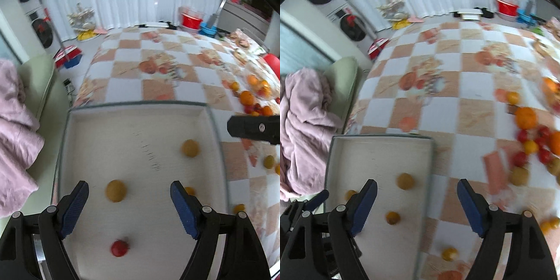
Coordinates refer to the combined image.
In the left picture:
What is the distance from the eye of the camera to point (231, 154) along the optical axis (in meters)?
0.184

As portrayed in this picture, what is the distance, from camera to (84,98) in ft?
0.735

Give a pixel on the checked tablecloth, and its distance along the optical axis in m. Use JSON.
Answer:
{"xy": [154, 90], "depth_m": 0.236}

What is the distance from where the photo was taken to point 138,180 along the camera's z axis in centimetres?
16.6

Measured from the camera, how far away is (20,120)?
27.8cm

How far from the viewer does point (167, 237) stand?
13.7 centimetres

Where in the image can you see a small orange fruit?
[189,190]

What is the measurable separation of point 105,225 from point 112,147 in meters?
0.108

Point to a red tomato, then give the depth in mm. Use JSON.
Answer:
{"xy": [120, 248], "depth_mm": 116}

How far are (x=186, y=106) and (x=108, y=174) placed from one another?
5.75 inches

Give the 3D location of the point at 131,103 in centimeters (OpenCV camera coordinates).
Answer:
(-1.2, -5.0, 17.8)

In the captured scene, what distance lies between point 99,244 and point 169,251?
0.096 meters

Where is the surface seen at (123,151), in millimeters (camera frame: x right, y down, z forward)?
(-23, 16, 181)

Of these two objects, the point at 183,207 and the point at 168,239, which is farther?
the point at 168,239

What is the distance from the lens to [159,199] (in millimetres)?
157

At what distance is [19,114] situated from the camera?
0.269 meters

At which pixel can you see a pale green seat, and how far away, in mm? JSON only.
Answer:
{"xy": [42, 86], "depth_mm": 452}

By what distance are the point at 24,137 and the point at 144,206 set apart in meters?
0.391

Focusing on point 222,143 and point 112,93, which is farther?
point 112,93

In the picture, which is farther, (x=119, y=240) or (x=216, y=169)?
(x=216, y=169)

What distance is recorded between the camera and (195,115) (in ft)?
0.674
